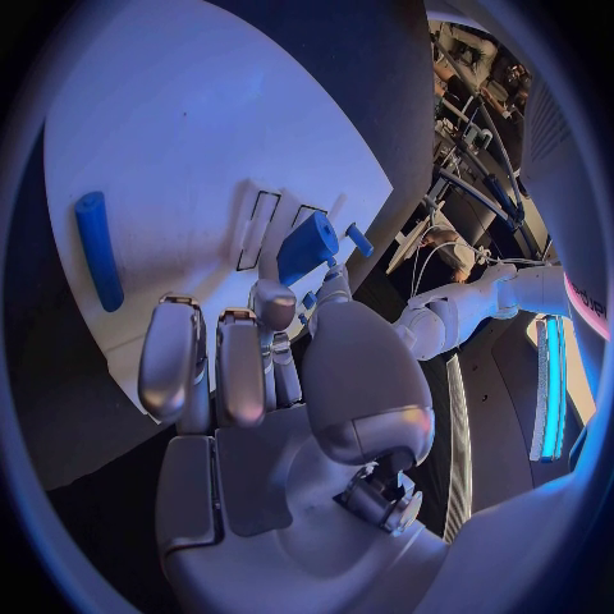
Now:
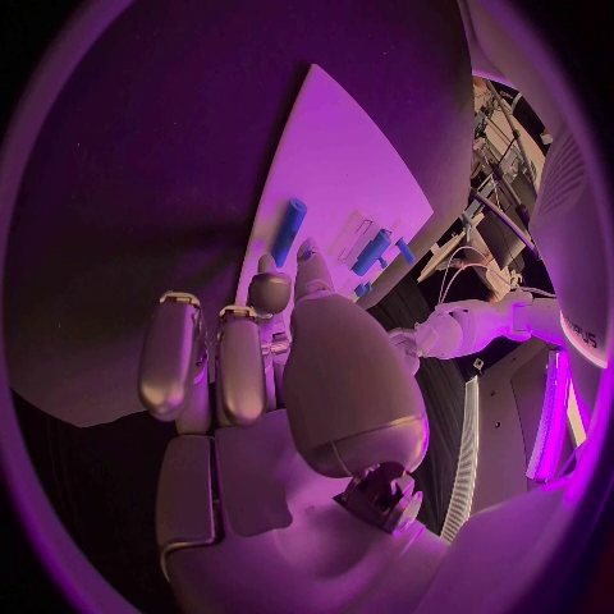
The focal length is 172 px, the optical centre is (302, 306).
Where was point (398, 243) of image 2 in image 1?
[349, 232]
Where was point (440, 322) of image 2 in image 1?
[416, 319]
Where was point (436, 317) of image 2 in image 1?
[411, 314]
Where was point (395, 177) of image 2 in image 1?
[313, 119]
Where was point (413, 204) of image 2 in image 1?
[361, 173]
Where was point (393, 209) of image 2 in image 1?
[326, 179]
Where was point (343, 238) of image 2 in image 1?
[237, 237]
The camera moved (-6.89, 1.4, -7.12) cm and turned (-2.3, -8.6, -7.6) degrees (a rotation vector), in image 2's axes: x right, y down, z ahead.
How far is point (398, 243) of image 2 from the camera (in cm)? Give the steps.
In image 1: (349, 232)
Lens distortion: too large to triangulate
Depth ≈ 28.1 cm
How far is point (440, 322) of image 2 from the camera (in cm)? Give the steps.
In image 1: (416, 319)
Lens distortion: too large to triangulate
Depth ≈ 32.5 cm
